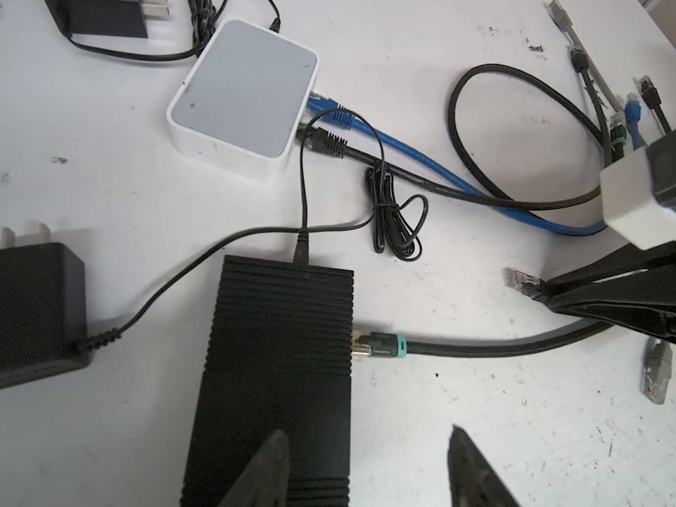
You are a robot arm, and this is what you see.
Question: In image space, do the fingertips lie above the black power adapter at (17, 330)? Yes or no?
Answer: No.

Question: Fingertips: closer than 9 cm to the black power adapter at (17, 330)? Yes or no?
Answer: No.

